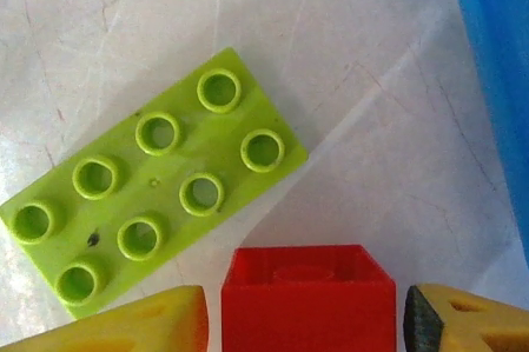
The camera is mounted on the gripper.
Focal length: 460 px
the long lime green lego seen at (116, 211) depth (from camera) - 10.1 centimetres.
the long lime green lego seen at (116, 211)_width - 3.1 centimetres.
the long lime green lego seen at (116, 211) max extent - 6.2 centimetres.
